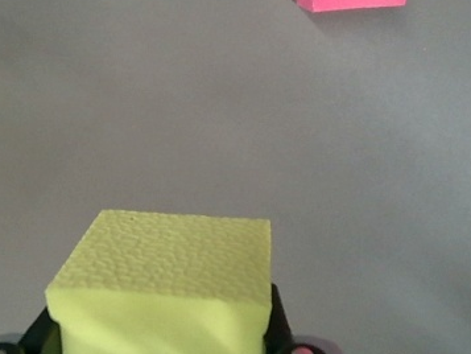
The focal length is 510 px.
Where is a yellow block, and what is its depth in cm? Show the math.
Pixel: (158, 300)
Edges: (62, 328), (265, 328)
Apparent size = 265 - 62 = 203 px
True size ~ 5.2 cm
Depth = focal length * true size / apparent size = 510 * 5.2 / 203 = 13.1 cm
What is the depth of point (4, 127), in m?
0.429
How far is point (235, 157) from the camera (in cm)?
43.3
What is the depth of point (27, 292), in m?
0.481
